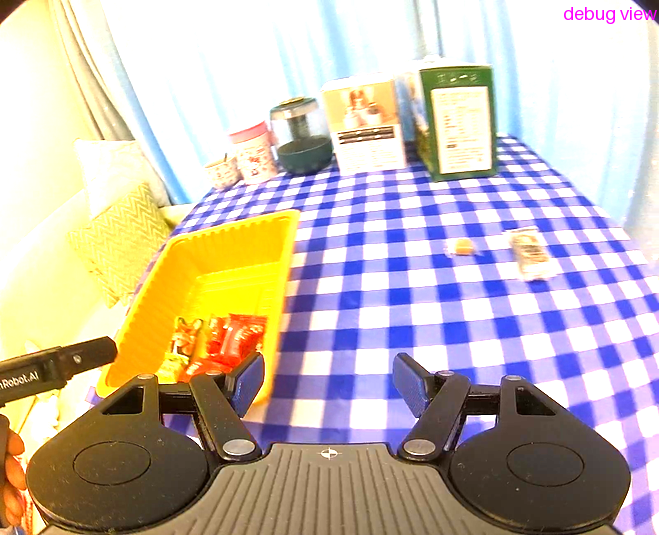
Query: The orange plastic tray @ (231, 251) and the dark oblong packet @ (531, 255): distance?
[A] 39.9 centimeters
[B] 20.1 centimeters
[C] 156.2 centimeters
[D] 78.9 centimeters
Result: [A] 39.9 centimeters
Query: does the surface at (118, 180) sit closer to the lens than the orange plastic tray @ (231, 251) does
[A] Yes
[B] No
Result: [B] No
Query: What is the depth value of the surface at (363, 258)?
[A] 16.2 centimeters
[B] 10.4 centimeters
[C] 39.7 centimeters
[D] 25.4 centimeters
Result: [C] 39.7 centimeters
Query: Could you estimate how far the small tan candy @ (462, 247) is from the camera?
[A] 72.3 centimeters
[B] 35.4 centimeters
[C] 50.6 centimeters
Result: [B] 35.4 centimeters
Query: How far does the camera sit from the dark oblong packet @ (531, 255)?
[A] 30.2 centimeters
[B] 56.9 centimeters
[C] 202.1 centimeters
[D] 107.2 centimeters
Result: [A] 30.2 centimeters
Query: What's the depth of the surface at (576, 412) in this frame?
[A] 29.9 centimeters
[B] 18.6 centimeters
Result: [B] 18.6 centimeters
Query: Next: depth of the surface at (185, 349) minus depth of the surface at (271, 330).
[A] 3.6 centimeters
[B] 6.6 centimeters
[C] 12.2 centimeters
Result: [B] 6.6 centimeters
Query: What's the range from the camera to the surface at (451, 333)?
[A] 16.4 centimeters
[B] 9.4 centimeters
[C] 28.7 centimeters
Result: [C] 28.7 centimeters
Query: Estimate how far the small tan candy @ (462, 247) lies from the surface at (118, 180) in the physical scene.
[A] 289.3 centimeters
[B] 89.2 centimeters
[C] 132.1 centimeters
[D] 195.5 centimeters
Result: [C] 132.1 centimeters
